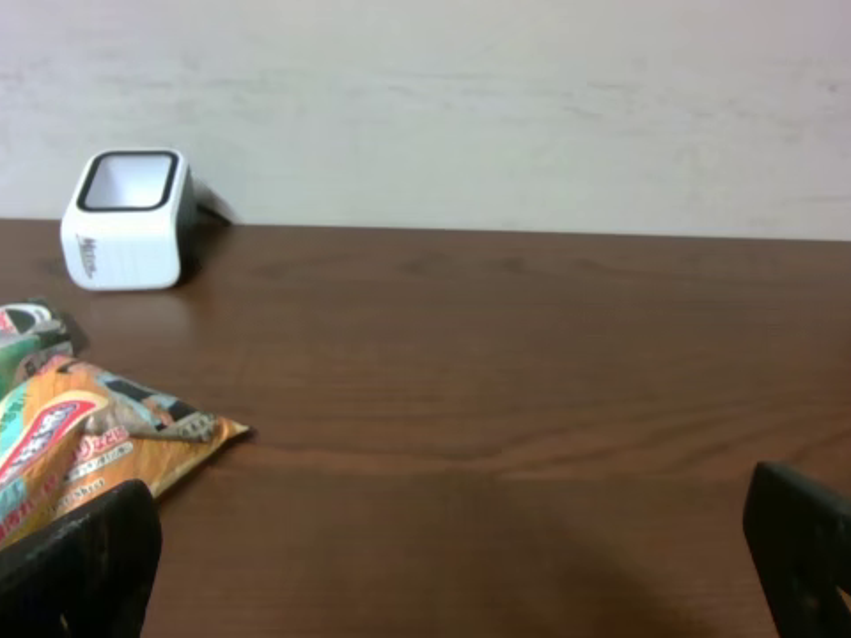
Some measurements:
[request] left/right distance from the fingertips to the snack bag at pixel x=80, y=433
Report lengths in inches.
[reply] left: 7.0 inches
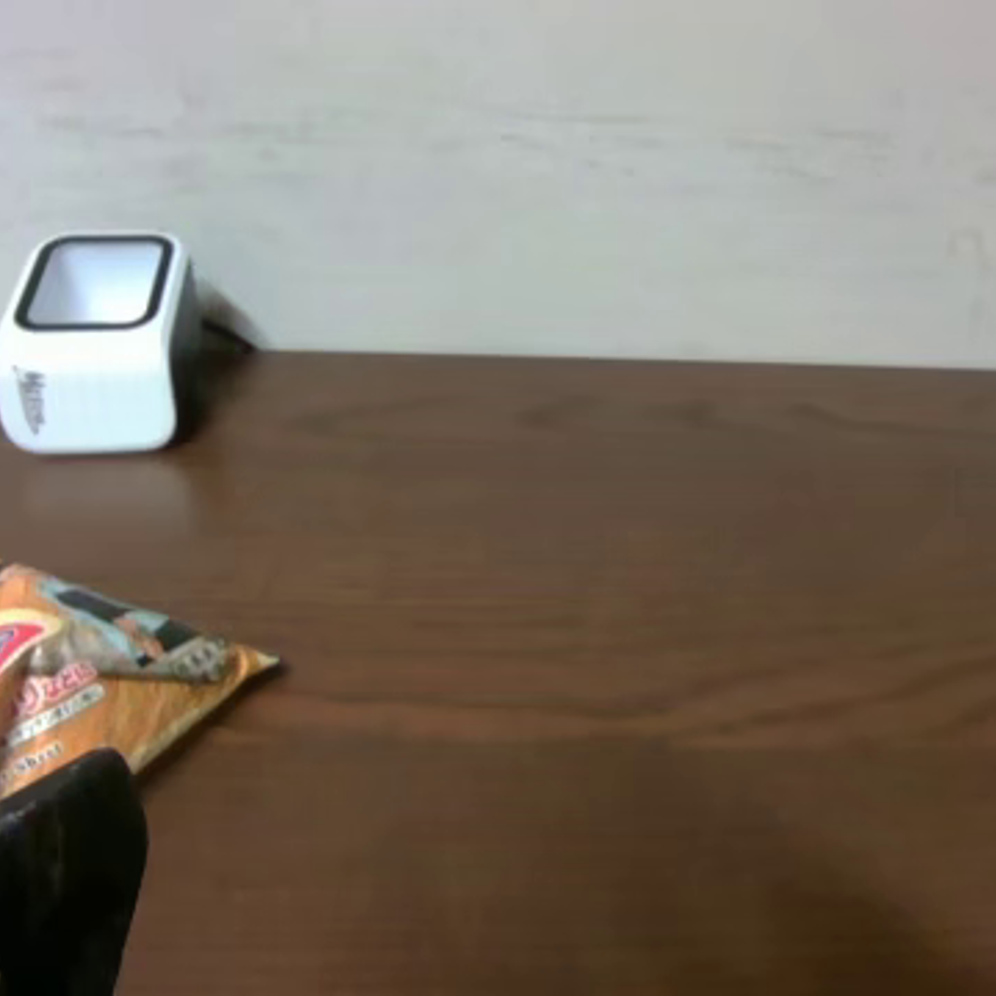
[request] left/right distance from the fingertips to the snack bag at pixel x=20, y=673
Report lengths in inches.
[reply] left: 6.9 inches
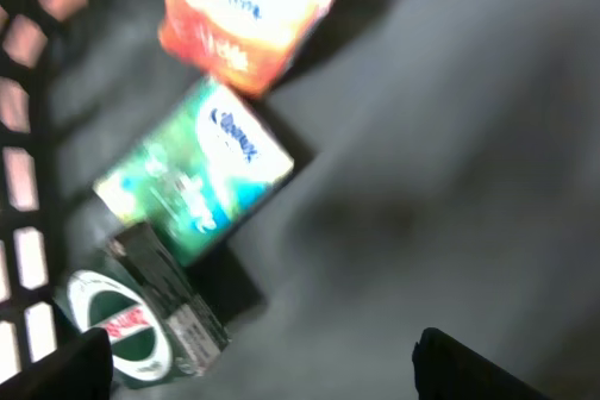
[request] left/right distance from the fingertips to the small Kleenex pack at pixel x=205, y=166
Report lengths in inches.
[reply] left: 0.9 inches
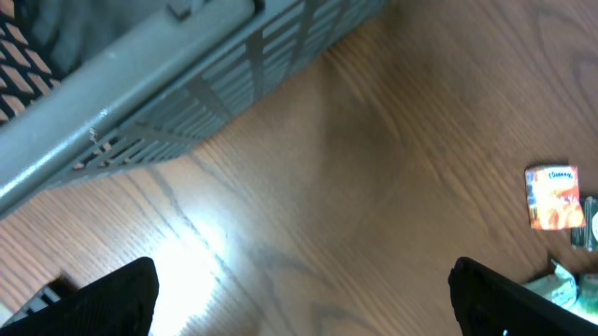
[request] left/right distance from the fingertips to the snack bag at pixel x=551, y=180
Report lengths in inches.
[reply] right: 11.6 inches
